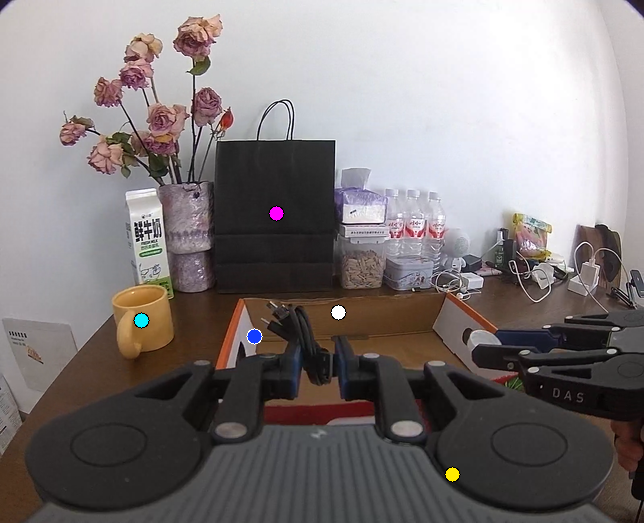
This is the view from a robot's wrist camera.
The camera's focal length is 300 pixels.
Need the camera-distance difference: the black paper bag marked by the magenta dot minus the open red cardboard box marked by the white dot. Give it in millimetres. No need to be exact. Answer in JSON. {"result_mm": 165}
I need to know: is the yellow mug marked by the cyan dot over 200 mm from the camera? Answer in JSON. {"result": true}
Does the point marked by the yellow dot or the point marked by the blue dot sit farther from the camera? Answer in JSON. {"result": "point marked by the blue dot"}
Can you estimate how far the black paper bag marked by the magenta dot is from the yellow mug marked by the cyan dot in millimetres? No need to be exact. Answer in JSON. {"result_mm": 347}
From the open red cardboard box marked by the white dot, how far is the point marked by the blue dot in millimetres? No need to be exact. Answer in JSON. {"result_mm": 131}
